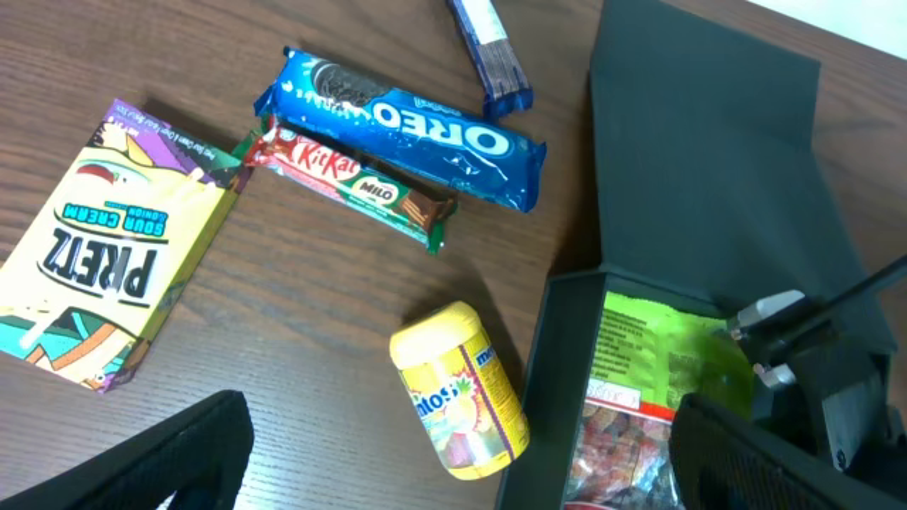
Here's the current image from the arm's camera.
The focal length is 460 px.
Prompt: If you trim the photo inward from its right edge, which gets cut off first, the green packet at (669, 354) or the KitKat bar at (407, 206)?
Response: the green packet

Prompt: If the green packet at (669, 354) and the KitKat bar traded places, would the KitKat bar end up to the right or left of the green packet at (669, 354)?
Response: right

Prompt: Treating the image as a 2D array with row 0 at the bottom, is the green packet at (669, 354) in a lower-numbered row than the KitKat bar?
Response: yes

